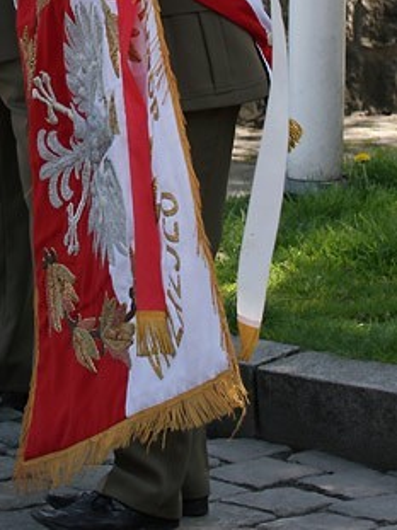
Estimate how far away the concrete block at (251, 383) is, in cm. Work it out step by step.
Edge pixels: (280, 343), (228, 438)
True span ≈ 26.1 cm
Span in pixels = √((280 - 228)² + (438 - 343)²) = 108 px
Focal length ≈ 4230 px
Distance from the camera = focal length × true span / span in pixels = 4230 × 26.1 / 108 = 1022.2 cm
